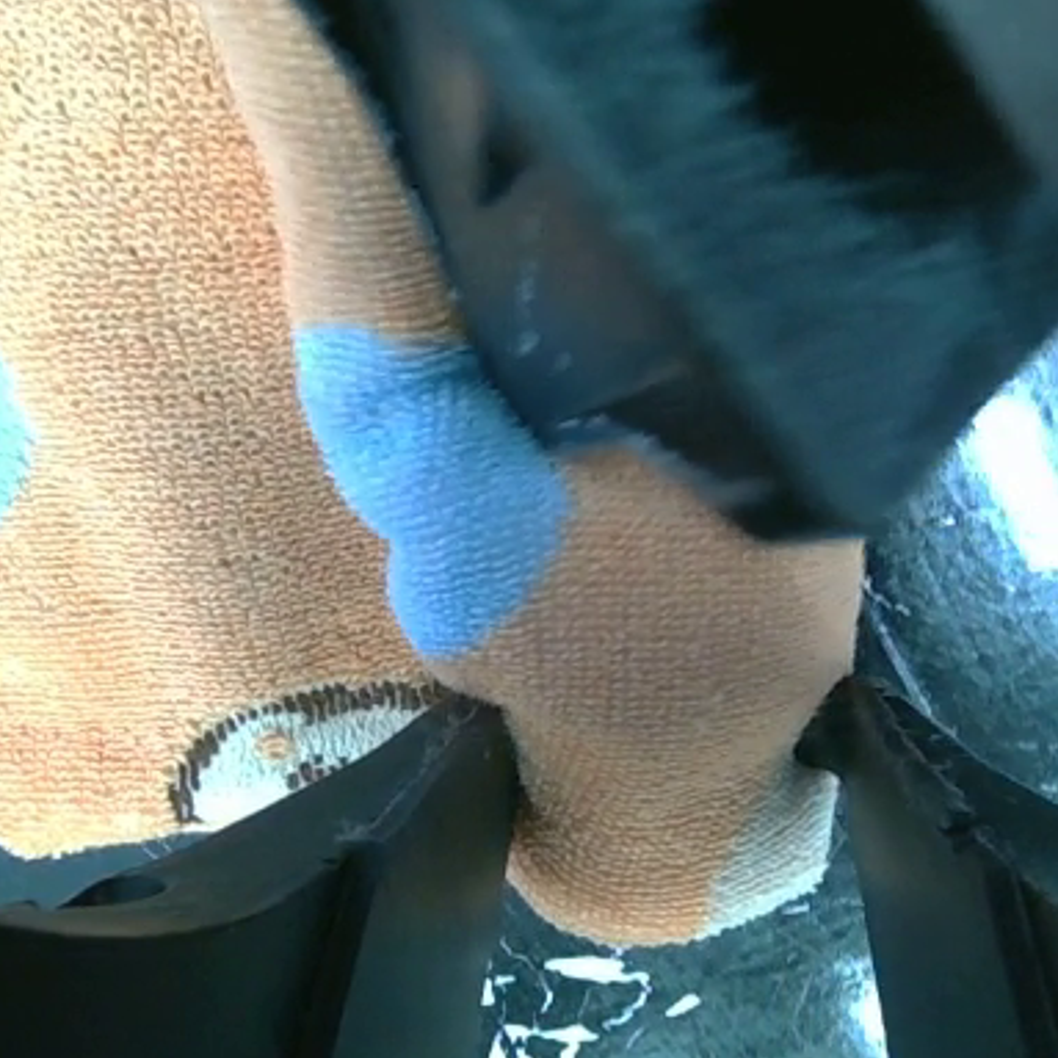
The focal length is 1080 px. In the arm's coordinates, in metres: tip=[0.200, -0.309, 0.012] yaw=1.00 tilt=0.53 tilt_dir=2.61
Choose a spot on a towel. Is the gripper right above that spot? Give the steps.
Towel: at (175, 493)
Where the gripper would land: (678, 710)
Error right in the picture ≈ -0.064 m
Error up in the picture ≈ 0.030 m
Picture right, in the arm's axes = (cos(yaw), sin(yaw)) = (cos(1.00), sin(1.00)) = (0.540, 0.841)
Picture up, in the arm's axes = (-sin(yaw), cos(yaw)) = (-0.841, 0.540)
Move = error right · picture right + error up · picture up = -0.064 · (0.540, 0.841) + 0.030 · (-0.841, 0.540) = (-0.060, -0.038) m
Goal = tip + move = (0.200, -0.309) + (-0.060, -0.038) = (0.140, -0.347) m
Length of the move = √((-0.060)² + (-0.038)²) = 0.071 m
Lined up (within 0.02 m)? 0.071 ≥ 0.02, so no
